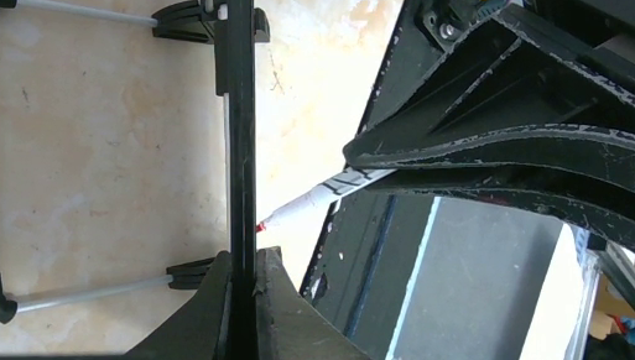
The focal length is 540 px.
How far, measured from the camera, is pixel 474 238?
573 mm

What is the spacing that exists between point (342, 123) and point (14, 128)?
245mm

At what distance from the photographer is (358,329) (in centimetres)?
43.5

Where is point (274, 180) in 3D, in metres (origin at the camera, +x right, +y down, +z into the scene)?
(-0.031, 0.000, 0.371)

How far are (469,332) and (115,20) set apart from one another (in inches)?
18.13

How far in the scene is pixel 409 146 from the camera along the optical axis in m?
0.215

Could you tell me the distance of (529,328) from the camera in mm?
677

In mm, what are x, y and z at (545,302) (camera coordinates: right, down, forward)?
(279, 153, 700)

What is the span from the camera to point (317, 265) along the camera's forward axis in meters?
0.404

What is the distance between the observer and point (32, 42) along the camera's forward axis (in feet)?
0.821

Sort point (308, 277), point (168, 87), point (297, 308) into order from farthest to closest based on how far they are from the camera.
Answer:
point (308, 277) > point (168, 87) > point (297, 308)

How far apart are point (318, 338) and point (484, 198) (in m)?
0.144

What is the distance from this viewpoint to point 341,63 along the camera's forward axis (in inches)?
16.57

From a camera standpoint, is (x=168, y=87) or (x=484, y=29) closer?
(x=484, y=29)

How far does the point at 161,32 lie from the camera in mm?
299

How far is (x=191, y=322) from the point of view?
0.090 meters

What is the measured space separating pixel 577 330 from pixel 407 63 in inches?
20.19

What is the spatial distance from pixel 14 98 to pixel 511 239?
1.785ft

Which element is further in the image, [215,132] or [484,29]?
[215,132]

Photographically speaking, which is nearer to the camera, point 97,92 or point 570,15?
point 570,15

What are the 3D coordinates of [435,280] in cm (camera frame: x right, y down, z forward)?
(10.8, 9.5, 51.9)

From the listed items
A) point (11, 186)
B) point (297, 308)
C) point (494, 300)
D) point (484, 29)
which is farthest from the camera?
point (494, 300)

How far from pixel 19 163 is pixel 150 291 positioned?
10.4 cm
